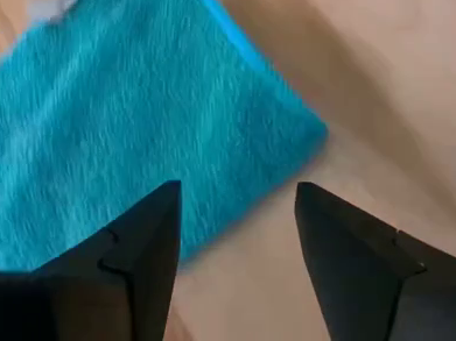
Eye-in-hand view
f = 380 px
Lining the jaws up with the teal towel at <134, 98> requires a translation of 4.7 cm to the left and 1.1 cm up.
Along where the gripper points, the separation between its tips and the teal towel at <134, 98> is 7.6 cm.
